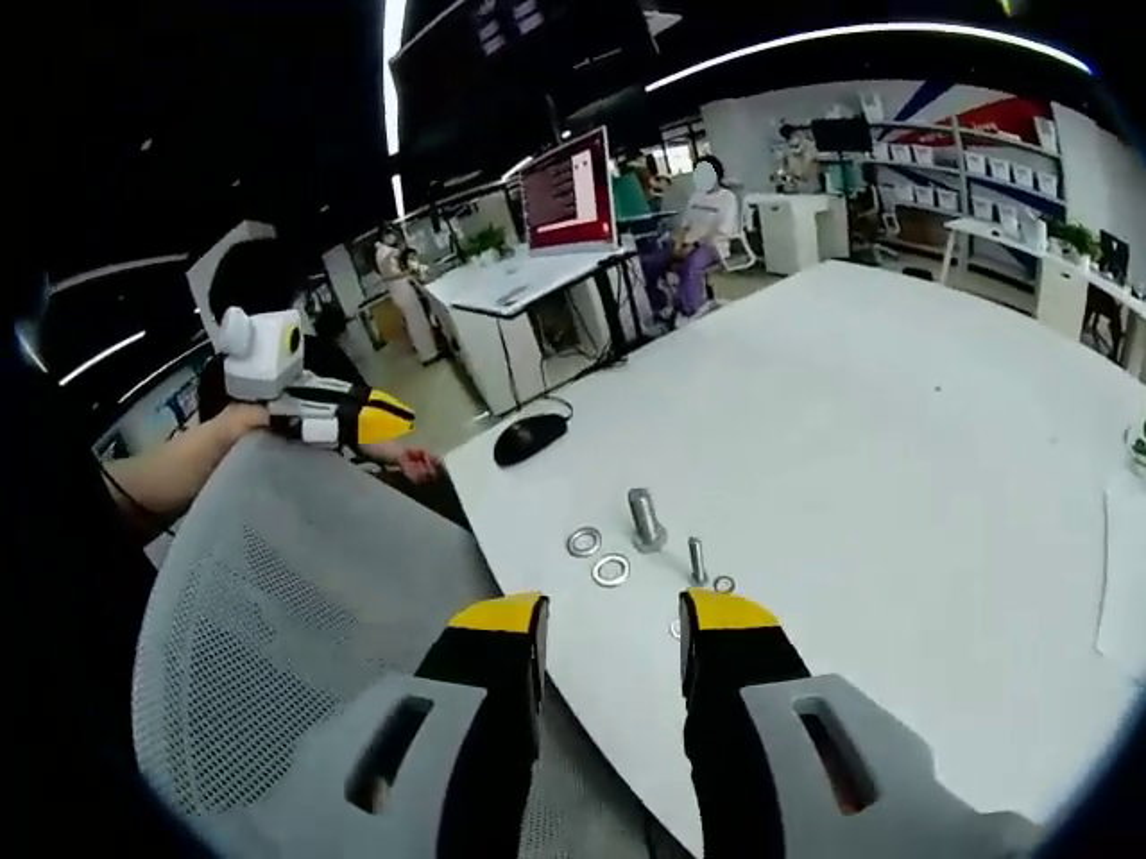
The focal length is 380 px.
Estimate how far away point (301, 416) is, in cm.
23.9
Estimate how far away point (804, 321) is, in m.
0.639
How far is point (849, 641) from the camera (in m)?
0.201
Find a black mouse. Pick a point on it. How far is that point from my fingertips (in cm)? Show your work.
Where the fingertips would meet: at (626, 583), depth ≈ 12.8 cm
Black mouse: at (530, 433), depth ≈ 50.4 cm
Forward = object depth - fingertip depth = 50.4 - 12.8 = 37.6 cm
Right of the fingertips ≈ -9.8 cm
Down from the fingertips ≈ -4.9 cm
Distance = √(forward² + right² + down²) = √(37.6² + (-9.8)² + (-4.9)²) = 39.2 cm
